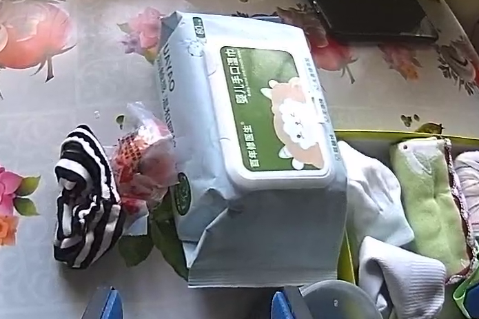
Suppose the lens faces south horizontally: is the green towel seen at [420, 161] more to the east or west of the image centre? Answer: west
Which side edge, right or left, could the green towel seen at [420, 161] reach with the shorter sideways trip? Answer: right
